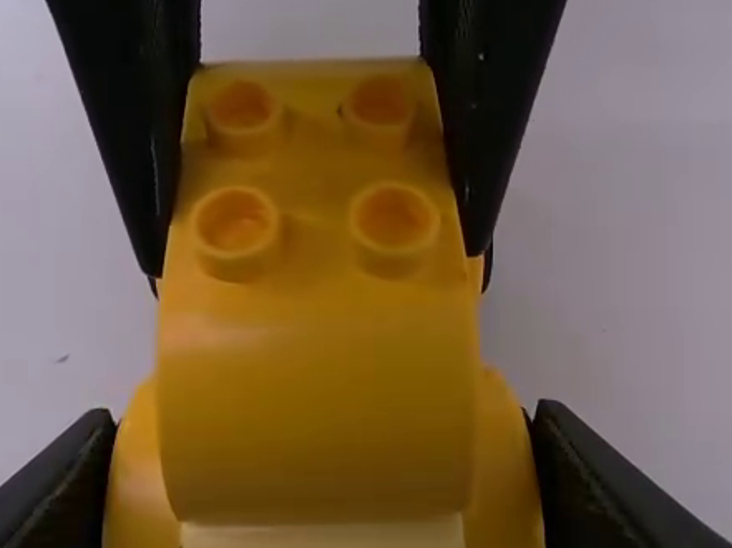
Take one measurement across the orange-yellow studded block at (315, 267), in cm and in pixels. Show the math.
Physical span: about 5.9 cm
Edges: (309, 64), (323, 521)
Span in the image = sqrt((323 - 309)^2 + (521 - 64)^2) = 457 px
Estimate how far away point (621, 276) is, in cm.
12.9
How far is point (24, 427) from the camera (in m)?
0.12
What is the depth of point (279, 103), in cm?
8.6
